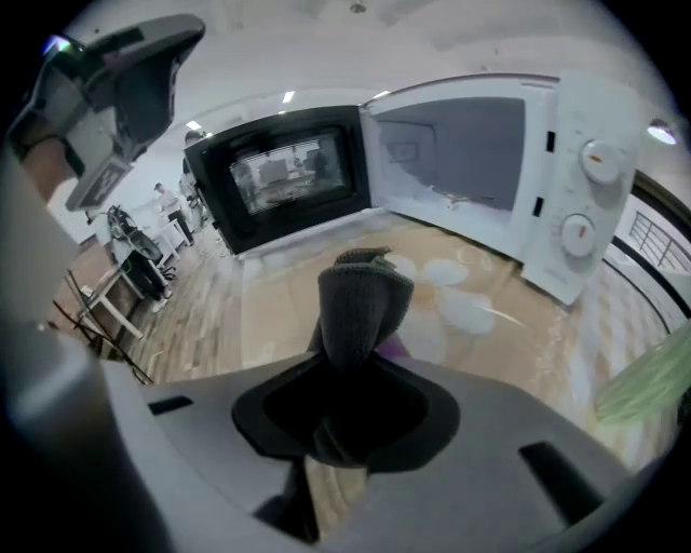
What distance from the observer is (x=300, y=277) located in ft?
0.788

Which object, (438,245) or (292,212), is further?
(292,212)

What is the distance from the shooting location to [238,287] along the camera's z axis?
1468mm

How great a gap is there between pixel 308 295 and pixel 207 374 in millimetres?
1260

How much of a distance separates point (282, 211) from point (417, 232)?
27.5 centimetres

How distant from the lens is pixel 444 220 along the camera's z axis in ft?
0.876

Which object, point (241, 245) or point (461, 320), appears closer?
point (461, 320)

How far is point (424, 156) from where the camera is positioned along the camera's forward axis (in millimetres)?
386

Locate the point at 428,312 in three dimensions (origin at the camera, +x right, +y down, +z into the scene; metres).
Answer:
(0.087, 0.043, 0.159)

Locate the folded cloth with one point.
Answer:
(363,304)

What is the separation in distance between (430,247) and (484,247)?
9.7cm

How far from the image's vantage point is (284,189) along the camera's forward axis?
0.974 feet

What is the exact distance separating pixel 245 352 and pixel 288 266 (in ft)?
0.501

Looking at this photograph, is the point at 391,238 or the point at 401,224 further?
the point at 401,224

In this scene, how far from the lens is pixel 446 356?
120mm

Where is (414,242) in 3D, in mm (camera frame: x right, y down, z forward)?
(118, -51, 266)

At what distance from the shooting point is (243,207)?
0.909ft

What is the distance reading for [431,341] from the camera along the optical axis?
0.134 m
